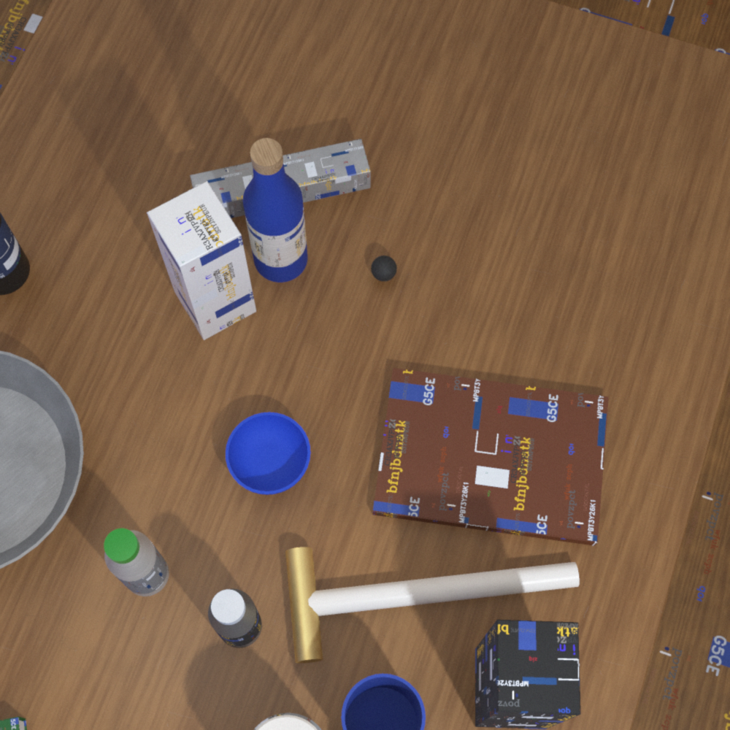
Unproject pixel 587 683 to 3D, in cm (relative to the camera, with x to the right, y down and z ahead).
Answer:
(21.8, 31.3, 119.4)

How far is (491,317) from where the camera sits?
1.327 metres

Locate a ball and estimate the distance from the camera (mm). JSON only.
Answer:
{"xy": [384, 268], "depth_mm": 1316}

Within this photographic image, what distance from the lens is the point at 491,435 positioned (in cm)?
126.3

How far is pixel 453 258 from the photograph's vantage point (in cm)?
135.0

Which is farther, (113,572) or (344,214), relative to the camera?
(344,214)

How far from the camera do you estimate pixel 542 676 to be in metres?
1.001

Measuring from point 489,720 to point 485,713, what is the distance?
1.7 centimetres

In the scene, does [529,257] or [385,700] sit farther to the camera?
[529,257]

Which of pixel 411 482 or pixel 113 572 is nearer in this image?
pixel 113 572

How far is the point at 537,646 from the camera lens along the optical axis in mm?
1009

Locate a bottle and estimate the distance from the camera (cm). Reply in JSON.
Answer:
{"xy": [274, 215], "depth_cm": 119.9}

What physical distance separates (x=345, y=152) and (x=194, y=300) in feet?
0.865

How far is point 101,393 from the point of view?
4.244 feet

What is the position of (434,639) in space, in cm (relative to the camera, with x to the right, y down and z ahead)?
(6.9, 27.3, 120.7)

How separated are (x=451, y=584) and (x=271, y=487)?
8.20 inches

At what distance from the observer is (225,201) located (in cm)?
132.9

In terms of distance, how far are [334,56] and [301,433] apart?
477 millimetres

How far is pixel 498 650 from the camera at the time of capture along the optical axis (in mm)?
1008
